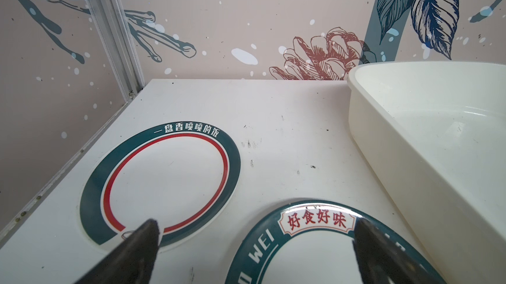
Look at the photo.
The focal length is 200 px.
1. Would the red-ringed plate located at (163, 184) remain out ahead of the end effector after it moves 0.08 m forward? Write 1 for yes and 0 for no.
1
2. Relative to the hand, does the red-ringed plate located at (163, 184) fall on the left or right?
With the gripper as reference, the red-ringed plate located at (163, 184) sits to the left.
